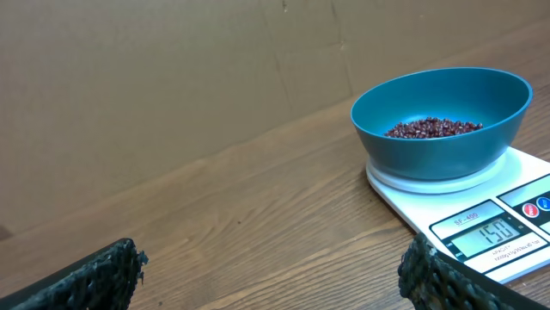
the bowl at (478, 95) lateral displacement relative to the gripper ... right 23.5 centimeters
camera-to-bowl at (478, 95) distance ... 32.2 centimeters
jaw tip to the display at (493, 232) distance ... 24.1 centimeters
remaining stroke from fingertips to the scale at (479, 212) ... 13.8 centimeters
lateral gap from the fingertips to the TARE button at (529, 209) ... right 22.6 centimeters
end effector approach offset of the TARE button at (529, 209) ... 13.0 centimeters
L/R of the scale at (479, 212) w.r.t. gripper ... right
